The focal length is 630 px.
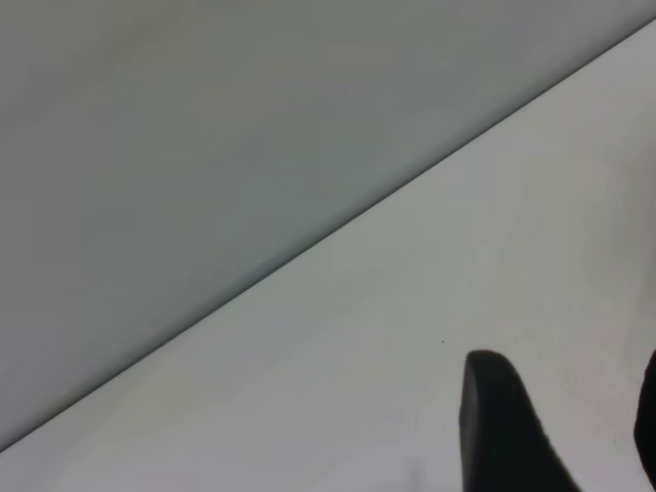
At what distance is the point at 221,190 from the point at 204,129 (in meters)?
0.06

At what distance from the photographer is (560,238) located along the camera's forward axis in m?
0.47

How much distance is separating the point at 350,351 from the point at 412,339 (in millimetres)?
47

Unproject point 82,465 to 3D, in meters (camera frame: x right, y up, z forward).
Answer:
(-0.190, -0.161, 0.479)

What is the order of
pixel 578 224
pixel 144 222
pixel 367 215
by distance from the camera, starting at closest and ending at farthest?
1. pixel 144 222
2. pixel 578 224
3. pixel 367 215

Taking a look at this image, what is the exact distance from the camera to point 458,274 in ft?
1.56

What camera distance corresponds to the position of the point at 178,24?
333 mm

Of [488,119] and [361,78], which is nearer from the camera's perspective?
[361,78]

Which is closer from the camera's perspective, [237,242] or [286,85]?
[286,85]

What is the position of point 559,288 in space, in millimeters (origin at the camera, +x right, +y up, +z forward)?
(161, -25, 452)

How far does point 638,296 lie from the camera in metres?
0.44

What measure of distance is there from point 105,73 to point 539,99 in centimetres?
36.1

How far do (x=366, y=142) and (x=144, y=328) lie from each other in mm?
230

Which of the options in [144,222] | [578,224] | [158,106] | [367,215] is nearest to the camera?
[158,106]

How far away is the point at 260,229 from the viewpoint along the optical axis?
0.49 m

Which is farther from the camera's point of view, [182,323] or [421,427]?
[182,323]

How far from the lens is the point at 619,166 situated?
19.12 inches

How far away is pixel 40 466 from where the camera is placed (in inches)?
19.18

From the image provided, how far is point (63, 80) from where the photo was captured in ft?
1.06

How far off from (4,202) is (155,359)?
0.637 ft

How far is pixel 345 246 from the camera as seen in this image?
0.51m

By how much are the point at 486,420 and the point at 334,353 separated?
14.83 inches

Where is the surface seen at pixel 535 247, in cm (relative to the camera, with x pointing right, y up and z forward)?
(15.0, 0.4, 47.1)
